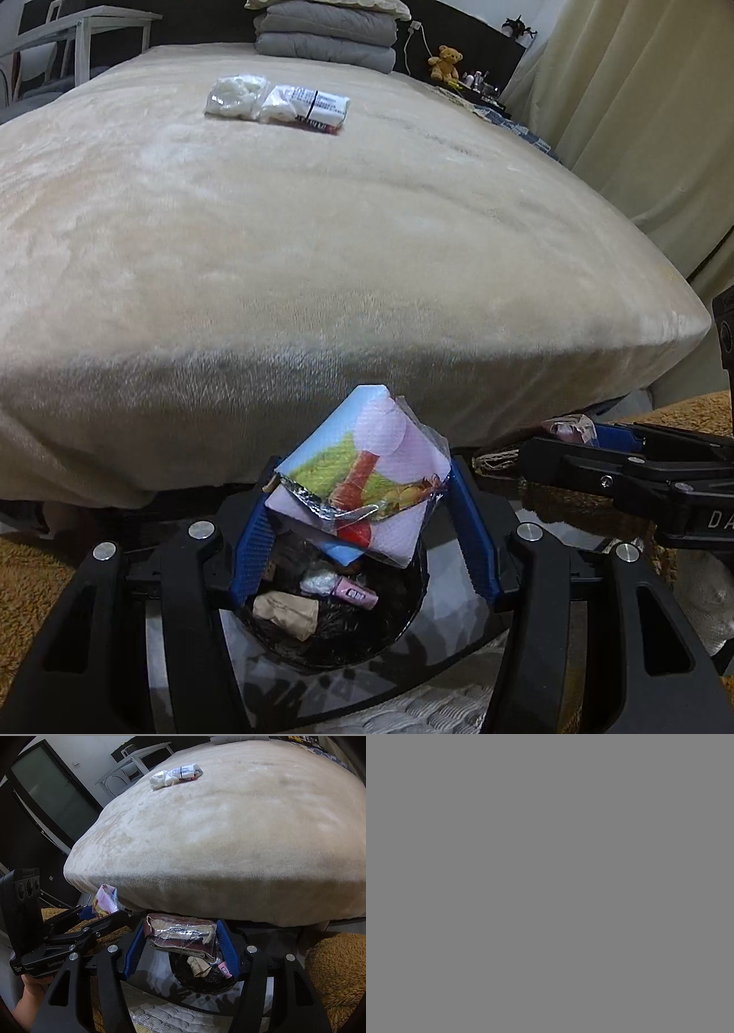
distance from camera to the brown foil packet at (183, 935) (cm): 9.5
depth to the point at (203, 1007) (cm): 39.7
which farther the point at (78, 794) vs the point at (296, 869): point at (78, 794)
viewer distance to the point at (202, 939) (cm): 9.3
